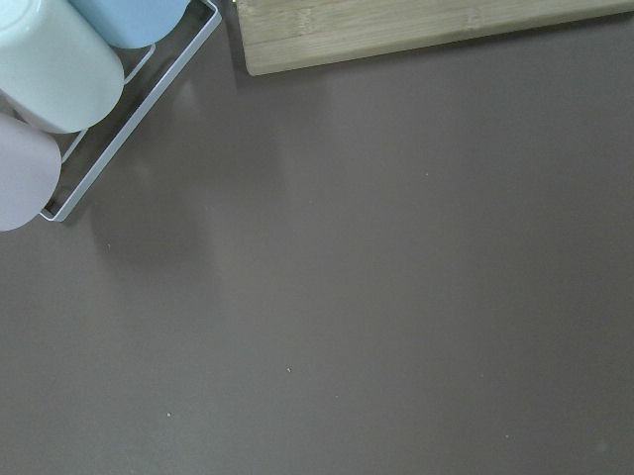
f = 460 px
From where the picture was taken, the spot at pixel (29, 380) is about 15.7 inches away.
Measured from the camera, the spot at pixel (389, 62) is 15.2 inches away.
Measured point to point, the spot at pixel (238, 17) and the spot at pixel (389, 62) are 5.3 inches apart.
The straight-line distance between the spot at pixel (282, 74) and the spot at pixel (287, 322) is 8.2 inches.
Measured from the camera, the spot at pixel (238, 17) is 15.3 inches away.
